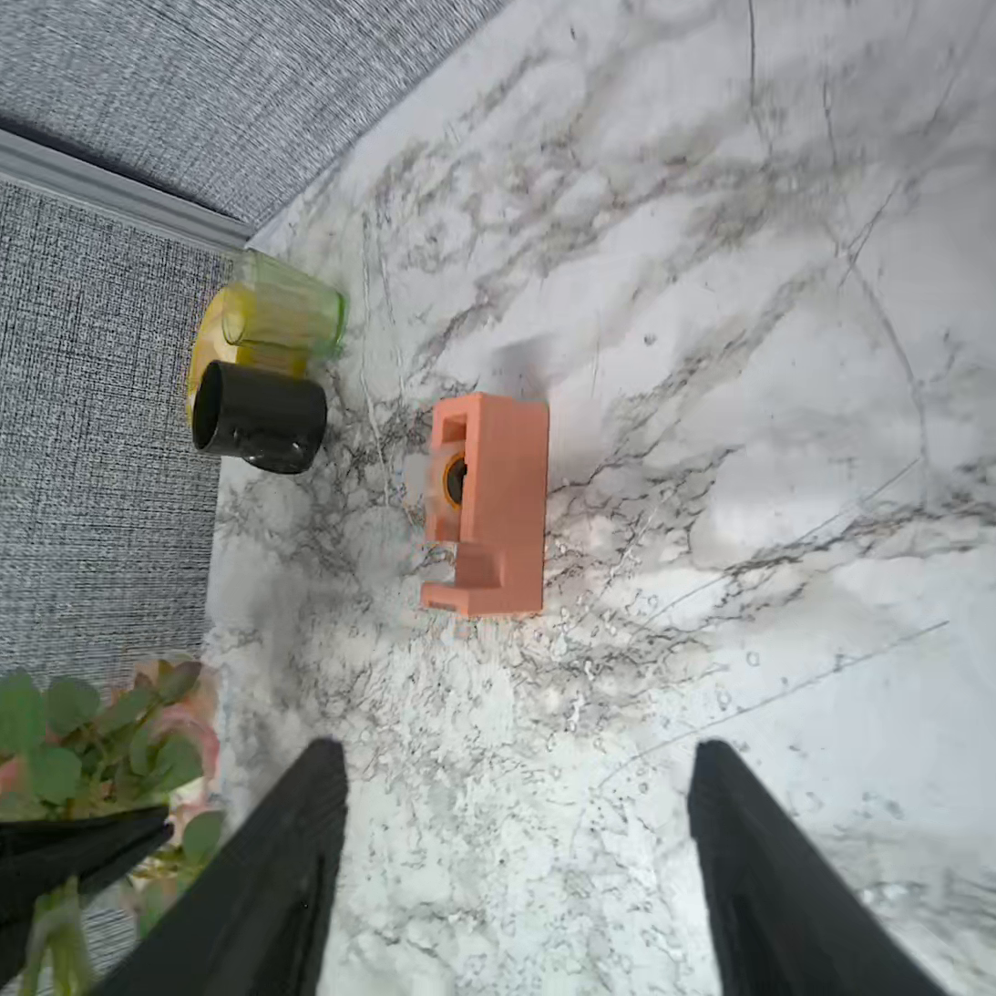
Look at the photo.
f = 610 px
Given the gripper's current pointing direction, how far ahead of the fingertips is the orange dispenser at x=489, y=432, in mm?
248 millimetres.

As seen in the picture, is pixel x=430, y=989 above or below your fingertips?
Below.

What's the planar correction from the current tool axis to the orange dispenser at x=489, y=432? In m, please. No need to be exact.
Left 0.02 metres / down 0.07 metres.

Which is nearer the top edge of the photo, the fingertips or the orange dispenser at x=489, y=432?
The orange dispenser at x=489, y=432.

